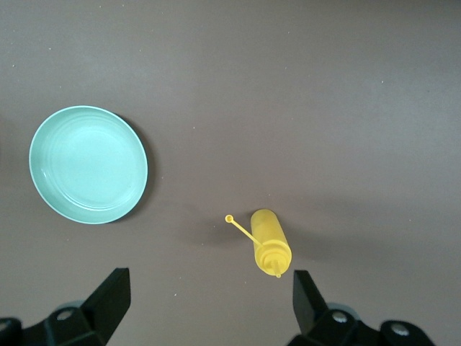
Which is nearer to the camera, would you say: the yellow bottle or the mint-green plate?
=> yellow bottle
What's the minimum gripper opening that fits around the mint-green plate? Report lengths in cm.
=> 19.8
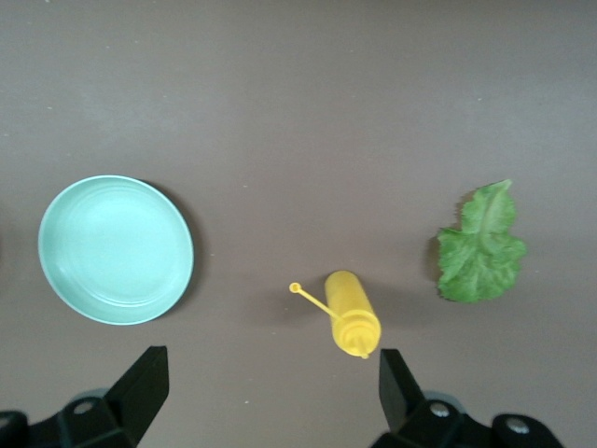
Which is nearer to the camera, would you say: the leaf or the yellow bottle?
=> yellow bottle
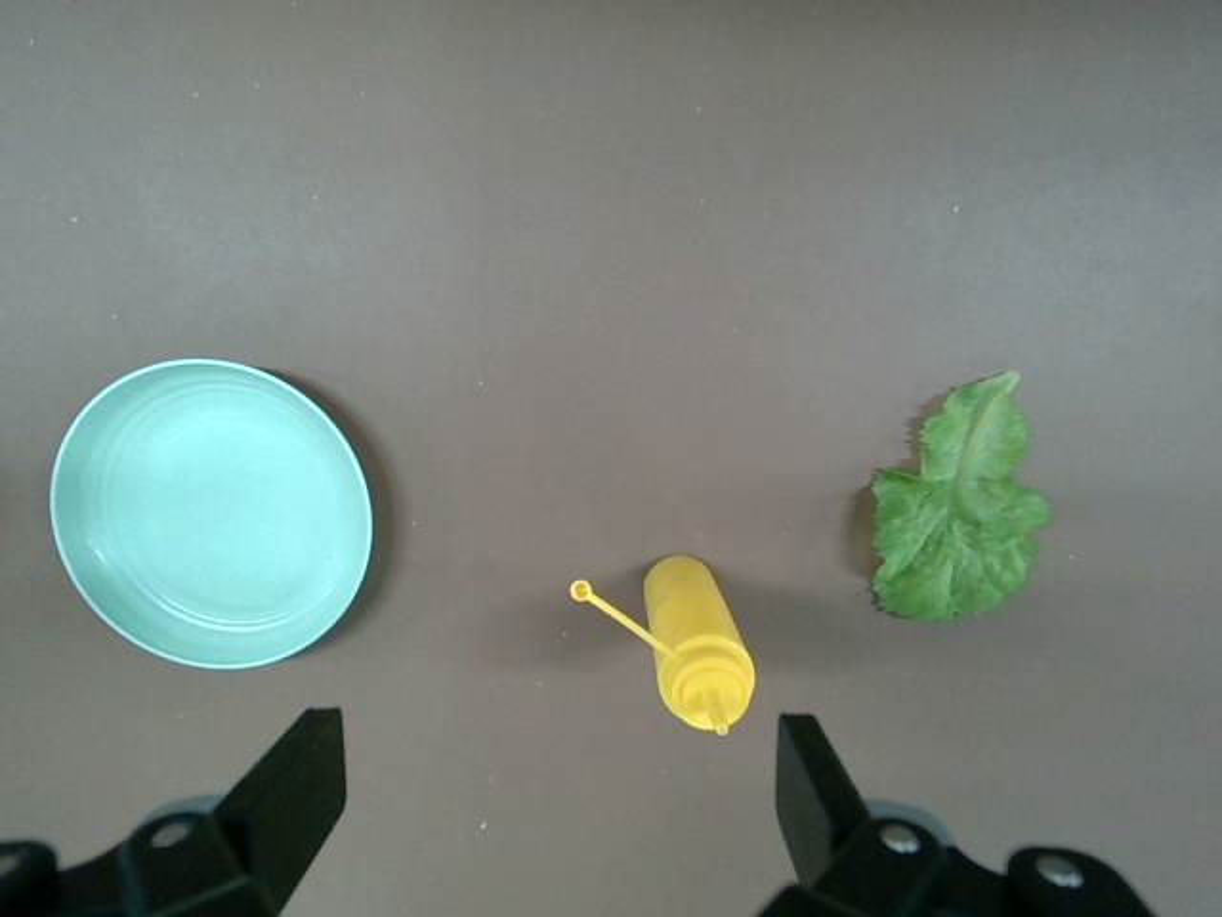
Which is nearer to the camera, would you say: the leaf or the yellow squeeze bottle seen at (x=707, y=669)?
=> yellow squeeze bottle
